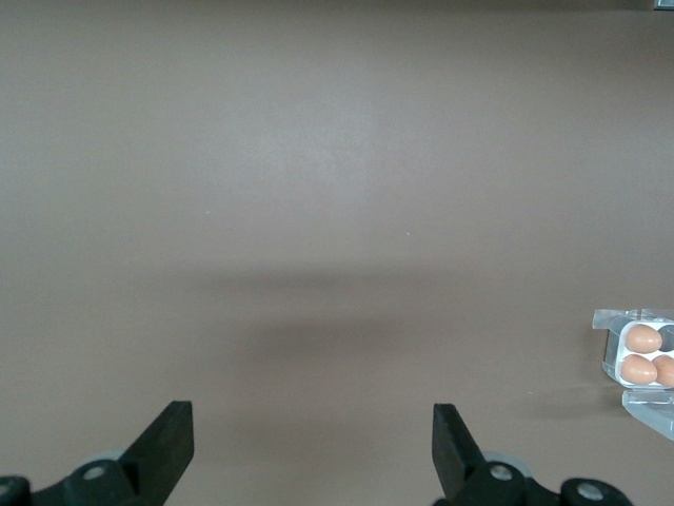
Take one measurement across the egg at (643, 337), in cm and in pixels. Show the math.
Real size ≈ 3.8 cm
Endpoints: (643, 325), (643, 352)
Size in pixels = 352 - 325 = 27 px
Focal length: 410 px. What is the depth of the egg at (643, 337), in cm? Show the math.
Depth = focal length · real size / size in pixels = 410 · 3.8 / 27 = 57.7 cm
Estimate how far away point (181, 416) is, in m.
0.140
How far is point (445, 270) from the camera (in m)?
0.580
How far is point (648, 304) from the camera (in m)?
0.603
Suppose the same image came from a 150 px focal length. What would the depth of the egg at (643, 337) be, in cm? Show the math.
Depth = focal length · real size / size in pixels = 150 · 3.8 / 27 = 21.1 cm
